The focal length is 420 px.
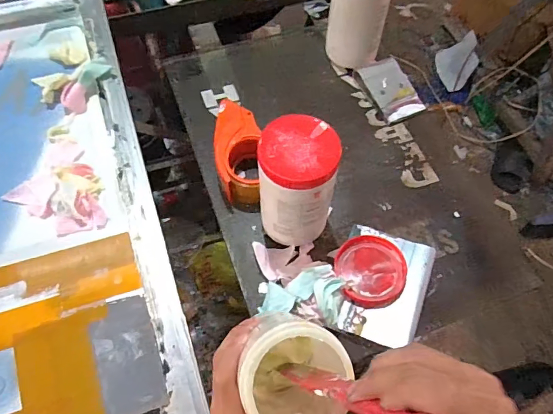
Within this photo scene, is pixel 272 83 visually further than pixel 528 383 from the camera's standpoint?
No

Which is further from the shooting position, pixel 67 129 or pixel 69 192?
pixel 67 129

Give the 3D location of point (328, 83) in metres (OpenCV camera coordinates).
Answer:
(0.095, -0.221, 0.770)

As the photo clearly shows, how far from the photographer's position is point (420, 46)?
2.076 m

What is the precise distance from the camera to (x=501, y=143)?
1743 millimetres

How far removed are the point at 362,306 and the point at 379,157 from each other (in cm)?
25.7

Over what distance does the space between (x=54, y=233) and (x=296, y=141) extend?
1.171 ft

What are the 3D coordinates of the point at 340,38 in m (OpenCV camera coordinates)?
(0.111, -0.290, 0.742)

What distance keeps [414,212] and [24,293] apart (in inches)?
21.65

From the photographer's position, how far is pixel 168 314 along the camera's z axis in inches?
20.72

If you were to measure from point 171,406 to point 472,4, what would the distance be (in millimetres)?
2207

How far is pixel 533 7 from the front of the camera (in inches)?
60.30

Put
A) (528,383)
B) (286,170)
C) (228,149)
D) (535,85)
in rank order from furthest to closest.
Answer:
(535,85), (528,383), (228,149), (286,170)

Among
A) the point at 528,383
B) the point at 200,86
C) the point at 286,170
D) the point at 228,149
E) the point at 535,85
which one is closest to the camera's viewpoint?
the point at 286,170

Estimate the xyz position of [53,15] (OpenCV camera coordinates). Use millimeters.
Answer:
(-369, -317, 729)

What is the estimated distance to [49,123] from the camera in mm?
660

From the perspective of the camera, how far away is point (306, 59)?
0.804 m

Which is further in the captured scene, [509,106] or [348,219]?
[509,106]

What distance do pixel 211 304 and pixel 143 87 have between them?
0.767 meters

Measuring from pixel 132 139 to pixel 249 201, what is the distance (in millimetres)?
194

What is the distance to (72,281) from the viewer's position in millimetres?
558

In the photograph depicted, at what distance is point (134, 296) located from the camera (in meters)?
0.560

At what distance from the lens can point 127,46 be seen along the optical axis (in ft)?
4.587
